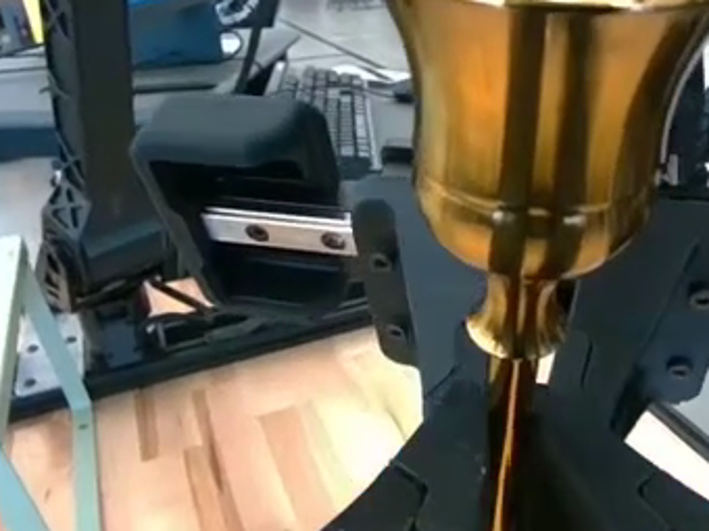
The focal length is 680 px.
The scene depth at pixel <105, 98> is 47.1 cm.
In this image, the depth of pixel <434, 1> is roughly 6.4 cm.
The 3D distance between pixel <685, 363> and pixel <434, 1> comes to 10.2 cm.
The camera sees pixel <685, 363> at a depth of 13.2 cm.
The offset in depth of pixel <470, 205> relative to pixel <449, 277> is -6.3 cm.
